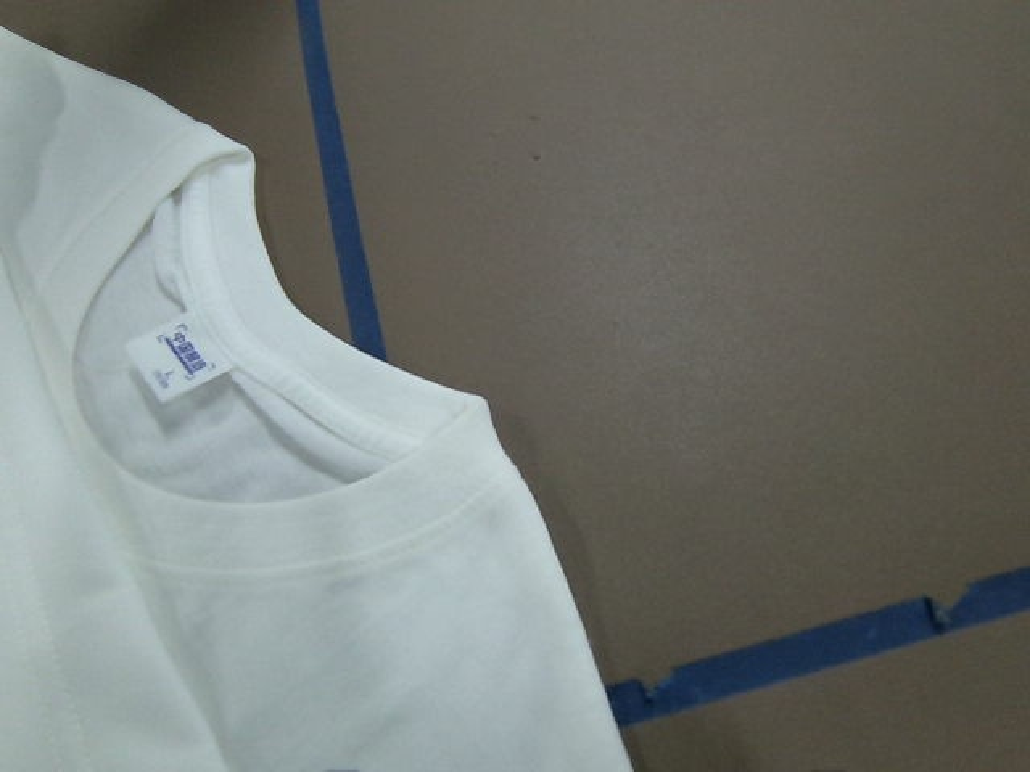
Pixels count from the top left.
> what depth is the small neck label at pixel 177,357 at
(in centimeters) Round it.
24
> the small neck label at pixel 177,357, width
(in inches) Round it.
1
